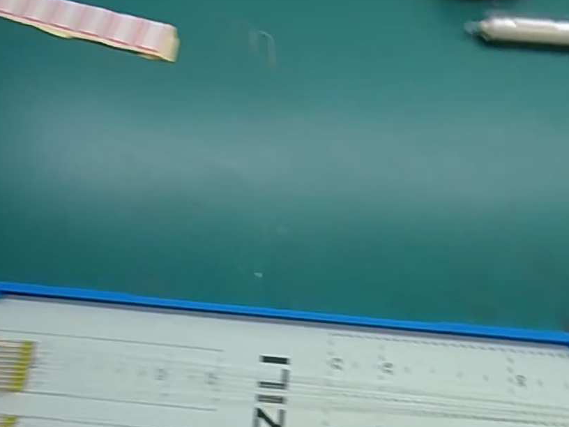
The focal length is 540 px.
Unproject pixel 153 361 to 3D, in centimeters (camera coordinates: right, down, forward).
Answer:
(-5.1, 5.8, 21.6)

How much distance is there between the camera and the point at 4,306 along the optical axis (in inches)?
8.76

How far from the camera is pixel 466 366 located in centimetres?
21.1

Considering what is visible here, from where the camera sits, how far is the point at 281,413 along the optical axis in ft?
0.689

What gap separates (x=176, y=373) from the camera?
21.5 centimetres

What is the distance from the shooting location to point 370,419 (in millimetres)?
209

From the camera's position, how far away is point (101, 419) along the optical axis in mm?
212

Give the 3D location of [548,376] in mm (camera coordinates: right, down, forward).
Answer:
(103, 63, 210)

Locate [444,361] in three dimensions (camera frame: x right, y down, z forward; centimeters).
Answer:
(6.3, 5.7, 21.2)

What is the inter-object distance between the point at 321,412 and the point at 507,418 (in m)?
0.071

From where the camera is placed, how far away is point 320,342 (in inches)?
8.55

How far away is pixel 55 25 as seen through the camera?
26.2cm

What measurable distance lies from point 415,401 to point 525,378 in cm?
4.4

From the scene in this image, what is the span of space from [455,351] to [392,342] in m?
0.025

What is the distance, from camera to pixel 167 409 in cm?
21.2

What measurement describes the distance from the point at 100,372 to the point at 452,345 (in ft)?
0.455
